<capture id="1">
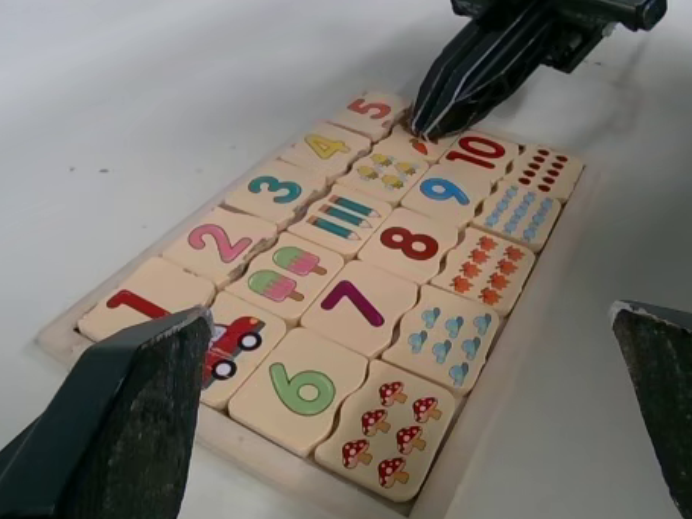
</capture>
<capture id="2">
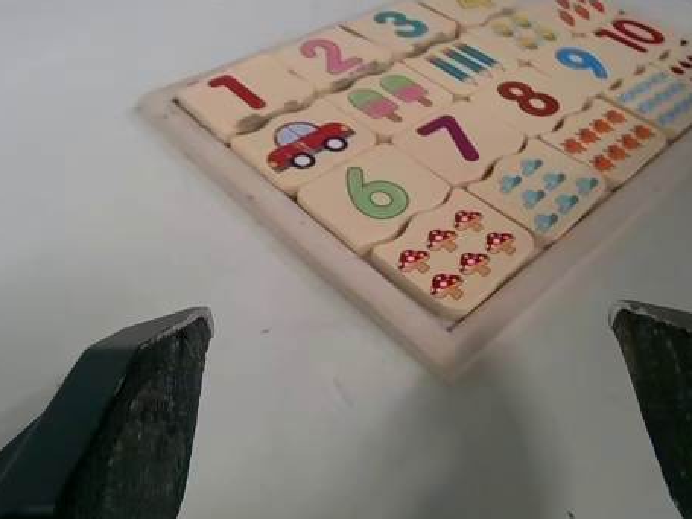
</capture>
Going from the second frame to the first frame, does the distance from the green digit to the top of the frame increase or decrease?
Increase.
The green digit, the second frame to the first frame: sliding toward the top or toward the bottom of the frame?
Toward the bottom.
